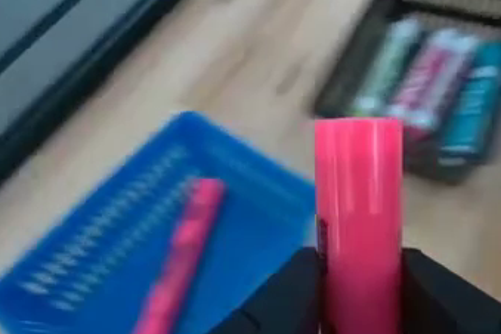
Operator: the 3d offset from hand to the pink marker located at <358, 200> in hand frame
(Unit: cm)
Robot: left: 0.2, up: 2.2, back: 1.2
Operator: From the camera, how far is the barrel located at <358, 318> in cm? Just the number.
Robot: 9.3
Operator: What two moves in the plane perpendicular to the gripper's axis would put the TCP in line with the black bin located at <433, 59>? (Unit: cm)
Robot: right: 7.2, up: 2.6
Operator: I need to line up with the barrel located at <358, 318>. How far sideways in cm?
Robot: left: 0.2
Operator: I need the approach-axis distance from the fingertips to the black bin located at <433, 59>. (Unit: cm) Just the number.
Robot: 25.9
